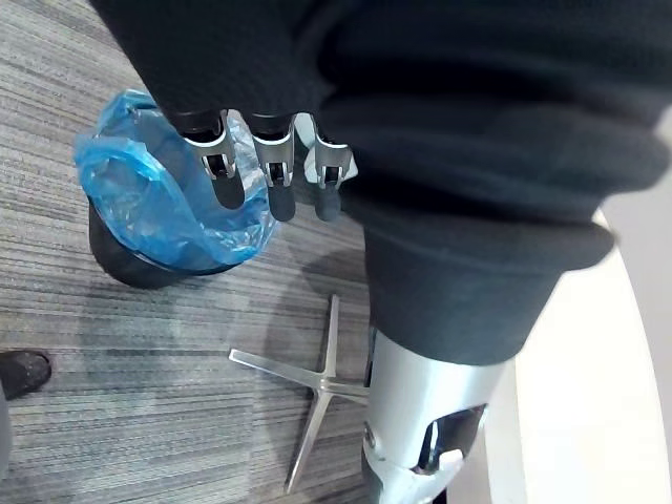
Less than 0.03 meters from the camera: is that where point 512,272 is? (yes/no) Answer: No
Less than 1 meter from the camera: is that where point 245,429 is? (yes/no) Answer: Yes
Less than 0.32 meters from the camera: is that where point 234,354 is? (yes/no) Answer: No
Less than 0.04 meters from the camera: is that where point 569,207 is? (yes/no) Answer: No
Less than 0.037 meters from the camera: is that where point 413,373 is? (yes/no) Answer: No
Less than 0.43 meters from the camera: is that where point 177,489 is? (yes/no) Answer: No
